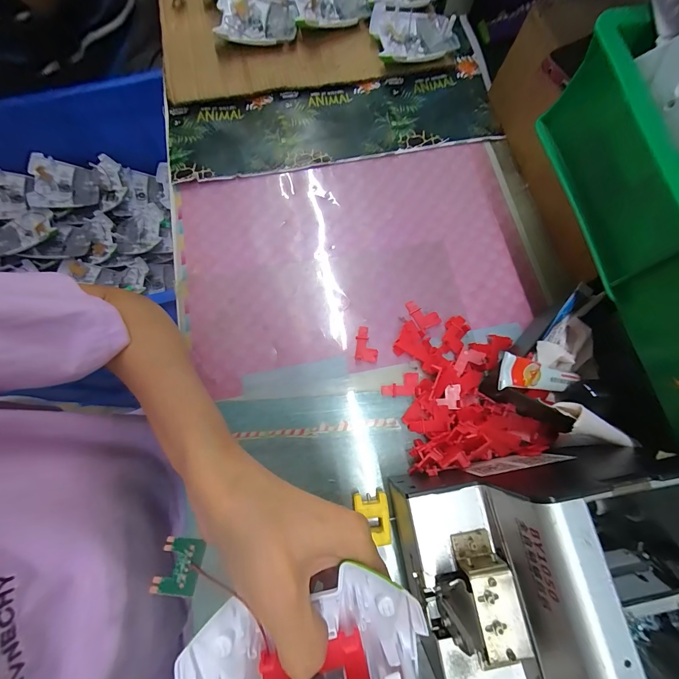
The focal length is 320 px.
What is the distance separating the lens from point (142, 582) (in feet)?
0.766

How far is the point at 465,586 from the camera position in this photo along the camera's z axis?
190 millimetres

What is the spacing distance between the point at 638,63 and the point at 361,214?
0.798 feet

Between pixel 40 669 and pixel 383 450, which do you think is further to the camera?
pixel 383 450

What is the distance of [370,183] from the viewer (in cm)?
39.0

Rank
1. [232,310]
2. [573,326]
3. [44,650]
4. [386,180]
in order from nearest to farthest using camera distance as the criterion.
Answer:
[44,650] < [573,326] < [232,310] < [386,180]

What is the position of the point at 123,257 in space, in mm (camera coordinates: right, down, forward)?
(-430, -164, 629)

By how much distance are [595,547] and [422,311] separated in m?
0.231

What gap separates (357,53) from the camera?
0.441 meters

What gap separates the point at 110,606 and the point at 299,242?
1.125ft

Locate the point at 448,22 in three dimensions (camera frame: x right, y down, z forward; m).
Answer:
(0.142, -0.415, 0.413)

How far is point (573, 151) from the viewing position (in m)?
0.253

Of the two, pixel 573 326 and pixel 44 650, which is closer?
pixel 44 650

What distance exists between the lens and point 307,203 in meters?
0.377

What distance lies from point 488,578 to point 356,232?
33.2 centimetres

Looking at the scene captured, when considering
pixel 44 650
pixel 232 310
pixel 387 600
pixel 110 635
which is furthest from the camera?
pixel 232 310

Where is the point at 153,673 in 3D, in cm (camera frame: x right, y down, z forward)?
(-14.6, 26.2, 24.8)

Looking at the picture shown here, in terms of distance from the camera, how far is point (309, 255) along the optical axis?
1.182ft

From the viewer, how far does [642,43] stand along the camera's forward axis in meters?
0.204

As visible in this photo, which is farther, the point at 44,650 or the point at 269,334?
the point at 269,334

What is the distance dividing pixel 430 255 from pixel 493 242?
2.99 inches

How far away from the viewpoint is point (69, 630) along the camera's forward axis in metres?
0.179

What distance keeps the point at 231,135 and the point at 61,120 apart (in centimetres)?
40.1
